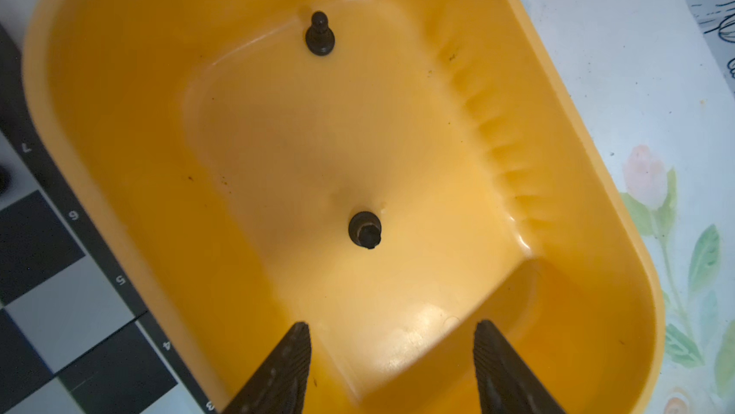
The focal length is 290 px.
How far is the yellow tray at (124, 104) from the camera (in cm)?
10.5
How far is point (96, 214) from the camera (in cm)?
8.4
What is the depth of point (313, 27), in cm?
15.0
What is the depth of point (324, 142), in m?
0.160
